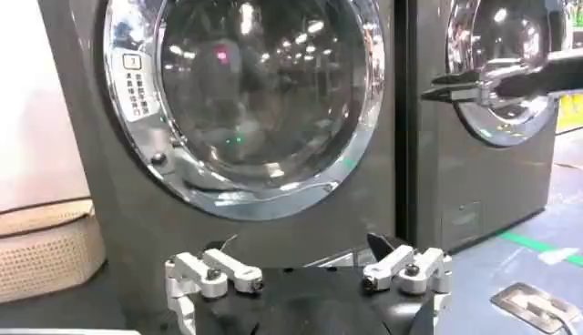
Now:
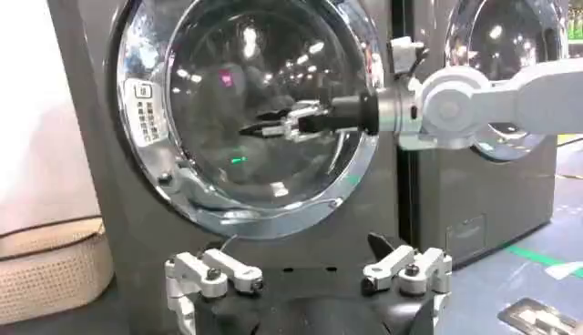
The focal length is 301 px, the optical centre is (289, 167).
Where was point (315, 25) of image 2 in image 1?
[316, 2]
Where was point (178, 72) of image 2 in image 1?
[170, 47]
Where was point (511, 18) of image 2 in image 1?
[515, 1]
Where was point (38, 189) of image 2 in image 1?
[27, 170]
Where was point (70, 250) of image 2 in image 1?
[60, 231]
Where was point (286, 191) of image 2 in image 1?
[282, 172]
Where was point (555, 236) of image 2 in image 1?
[549, 223]
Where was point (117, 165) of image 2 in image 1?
[107, 142]
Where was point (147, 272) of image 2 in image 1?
[138, 253]
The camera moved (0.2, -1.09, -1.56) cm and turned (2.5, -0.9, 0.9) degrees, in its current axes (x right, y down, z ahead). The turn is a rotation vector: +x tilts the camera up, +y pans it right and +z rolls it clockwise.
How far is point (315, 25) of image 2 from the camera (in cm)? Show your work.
In image 1: (316, 2)
Lens distortion: small
With the camera's turn undone = (316, 2) rotated by (-2.5, 0.9, -0.9) degrees = (318, 18)
Disparity in y = 18 - 25 = -7 px, too small to triangulate
Estimated depth ≈ 59.9 cm
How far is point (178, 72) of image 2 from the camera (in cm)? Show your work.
In image 1: (170, 47)
Lens distortion: small
With the camera's turn undone = (170, 47) rotated by (-2.5, 0.9, -0.9) degrees = (176, 64)
Disparity in y = 64 - 72 = -8 px, too small to triangulate
Estimated depth ≈ 50.9 cm
